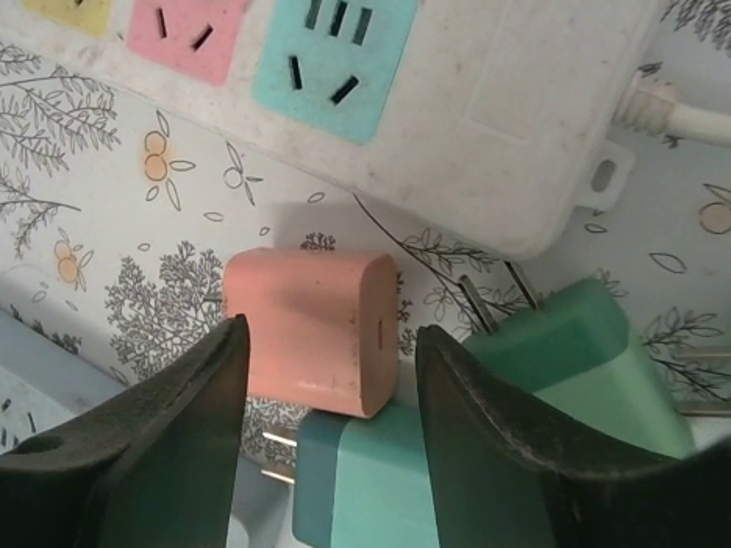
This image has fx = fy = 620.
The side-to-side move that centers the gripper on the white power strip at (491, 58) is 3.2 cm to the right.
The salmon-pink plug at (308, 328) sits 1.1 cm from the gripper's fingertips.
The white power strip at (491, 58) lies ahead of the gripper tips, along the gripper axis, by 2.9 cm.
